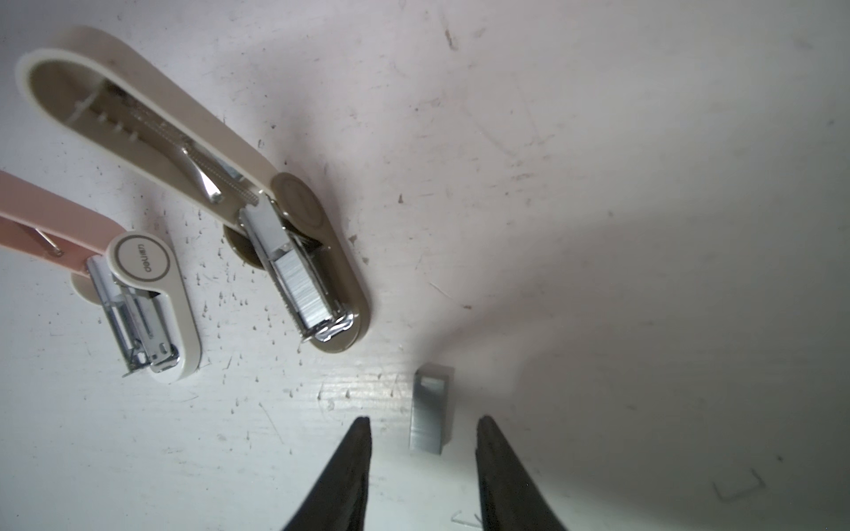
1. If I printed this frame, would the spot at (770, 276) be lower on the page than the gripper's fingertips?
No.
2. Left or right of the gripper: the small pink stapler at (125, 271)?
Left.
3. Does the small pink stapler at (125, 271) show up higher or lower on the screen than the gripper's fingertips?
Higher.
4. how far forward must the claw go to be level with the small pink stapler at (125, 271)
50 mm.
